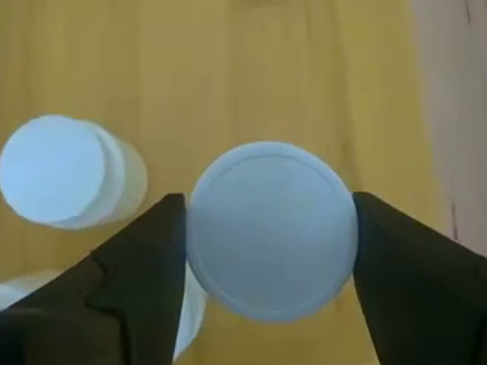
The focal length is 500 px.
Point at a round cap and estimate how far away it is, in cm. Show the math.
Pixel: (271, 216)
Opposite edges: (272, 142), (272, 320)
Size in the image = 320 - 142 = 178 px
Real size ≈ 3.5 cm
Depth = focal length × real size / size in the image = 500 × 3.5 / 178 = 9.8 cm
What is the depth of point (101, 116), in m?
0.237
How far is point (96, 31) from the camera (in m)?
0.244
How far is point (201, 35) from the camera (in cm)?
24.3
